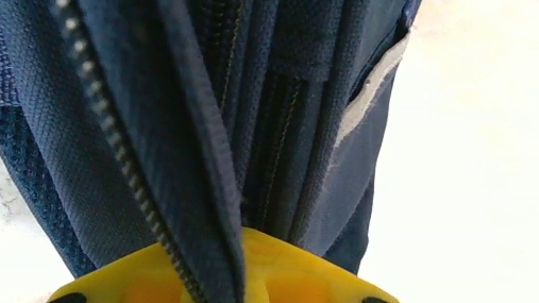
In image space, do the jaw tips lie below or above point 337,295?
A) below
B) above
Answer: B
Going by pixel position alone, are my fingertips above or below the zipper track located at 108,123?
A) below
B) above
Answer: A
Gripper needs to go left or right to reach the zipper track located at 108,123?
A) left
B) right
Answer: A
